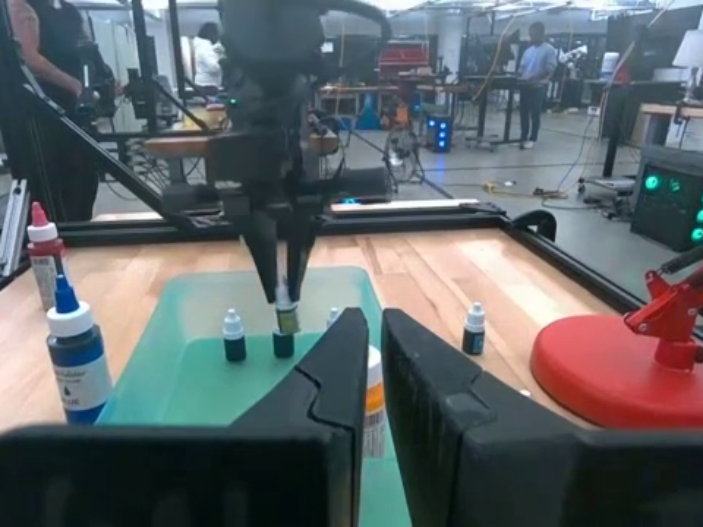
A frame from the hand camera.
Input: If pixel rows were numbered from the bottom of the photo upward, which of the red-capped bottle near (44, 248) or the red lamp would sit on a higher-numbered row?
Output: The red-capped bottle
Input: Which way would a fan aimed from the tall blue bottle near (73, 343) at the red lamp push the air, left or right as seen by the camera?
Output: Right
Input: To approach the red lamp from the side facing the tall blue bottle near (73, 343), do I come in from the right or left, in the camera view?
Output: Left
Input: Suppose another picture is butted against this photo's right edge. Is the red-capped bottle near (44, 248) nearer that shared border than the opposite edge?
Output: No
